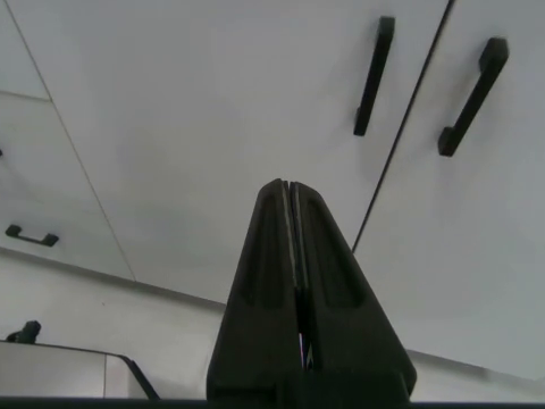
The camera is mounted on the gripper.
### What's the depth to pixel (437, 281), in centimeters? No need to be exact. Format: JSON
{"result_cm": 56}

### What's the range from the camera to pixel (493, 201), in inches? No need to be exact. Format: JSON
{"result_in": 17}

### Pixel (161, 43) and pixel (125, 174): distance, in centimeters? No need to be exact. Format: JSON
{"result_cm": 21}

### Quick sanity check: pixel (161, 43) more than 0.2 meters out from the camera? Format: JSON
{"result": true}

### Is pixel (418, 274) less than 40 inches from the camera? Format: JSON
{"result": true}

